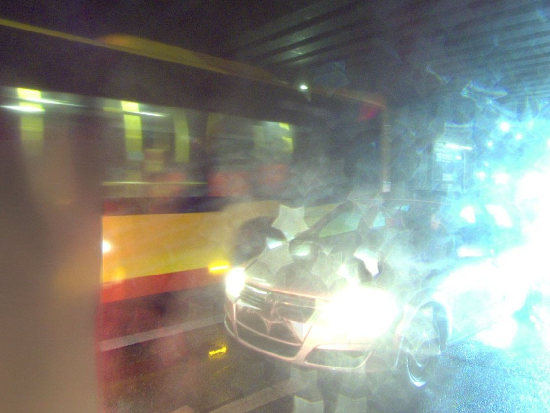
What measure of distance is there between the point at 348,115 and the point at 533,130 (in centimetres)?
8239

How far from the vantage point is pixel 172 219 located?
17.2 feet

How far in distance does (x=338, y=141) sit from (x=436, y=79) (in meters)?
13.2

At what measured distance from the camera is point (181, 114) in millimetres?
7614

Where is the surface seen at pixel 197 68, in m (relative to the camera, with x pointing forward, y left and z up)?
(5.40, 0.89, 1.53)

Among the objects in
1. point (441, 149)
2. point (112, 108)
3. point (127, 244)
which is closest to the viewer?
point (127, 244)

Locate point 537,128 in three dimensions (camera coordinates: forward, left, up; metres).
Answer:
(79.85, -41.55, 12.08)

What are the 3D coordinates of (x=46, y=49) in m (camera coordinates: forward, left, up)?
(4.11, 2.05, 1.35)

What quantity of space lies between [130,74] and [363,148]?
4.61 m

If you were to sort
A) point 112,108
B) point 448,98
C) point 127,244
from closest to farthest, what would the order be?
1. point 127,244
2. point 112,108
3. point 448,98

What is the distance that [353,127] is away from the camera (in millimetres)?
7876

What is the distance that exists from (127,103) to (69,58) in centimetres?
129

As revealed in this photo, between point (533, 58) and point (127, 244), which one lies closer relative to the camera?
point (127, 244)

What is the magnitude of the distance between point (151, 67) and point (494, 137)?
68.9 m

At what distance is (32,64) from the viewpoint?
408cm

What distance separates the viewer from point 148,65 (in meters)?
4.91

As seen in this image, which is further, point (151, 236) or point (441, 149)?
point (441, 149)

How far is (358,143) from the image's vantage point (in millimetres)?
8088

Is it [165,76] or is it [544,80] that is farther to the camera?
[544,80]

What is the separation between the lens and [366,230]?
5743mm

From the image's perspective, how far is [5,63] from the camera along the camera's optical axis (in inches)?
152

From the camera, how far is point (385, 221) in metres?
5.53

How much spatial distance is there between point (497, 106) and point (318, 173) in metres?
20.4
